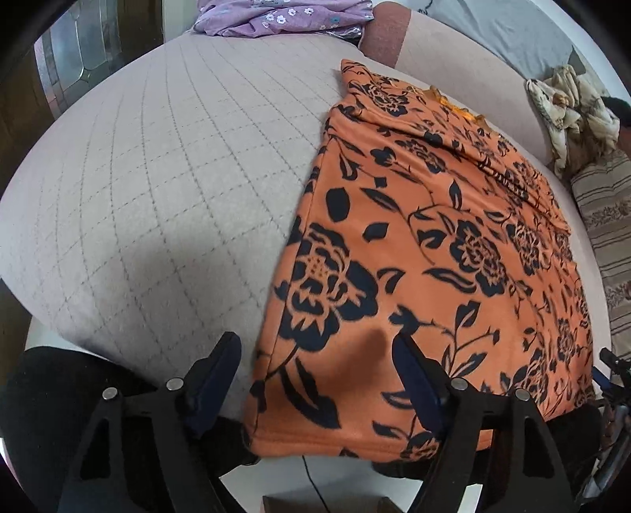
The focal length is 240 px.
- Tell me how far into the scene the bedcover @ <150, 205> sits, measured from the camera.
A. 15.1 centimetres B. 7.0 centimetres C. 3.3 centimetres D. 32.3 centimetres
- A
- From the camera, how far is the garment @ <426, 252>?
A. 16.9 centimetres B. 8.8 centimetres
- A
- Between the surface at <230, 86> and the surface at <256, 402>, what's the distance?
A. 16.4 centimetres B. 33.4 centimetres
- B
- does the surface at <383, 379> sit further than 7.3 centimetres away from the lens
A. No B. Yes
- B
